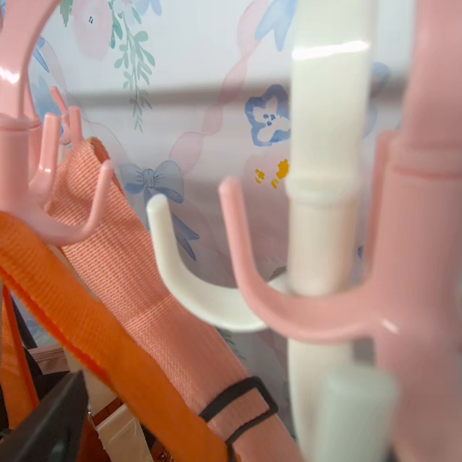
How far are the tips of the gripper jaws from the pink hook seen at 10,170?
1) 6.8 inches 2) 1.7 inches 3) 0.9 inches 4) 3.4 inches
4

